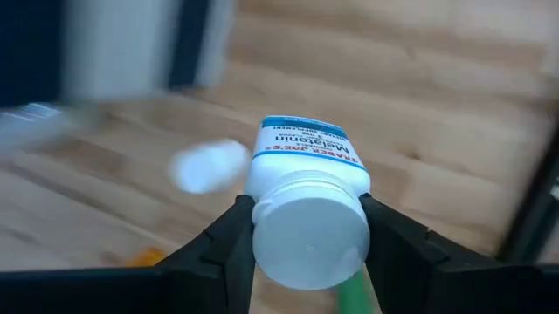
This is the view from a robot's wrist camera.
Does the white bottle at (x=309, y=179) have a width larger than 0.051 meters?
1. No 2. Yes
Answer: 1
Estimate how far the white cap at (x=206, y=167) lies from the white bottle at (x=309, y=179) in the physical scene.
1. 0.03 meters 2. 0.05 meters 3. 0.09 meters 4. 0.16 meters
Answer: 4
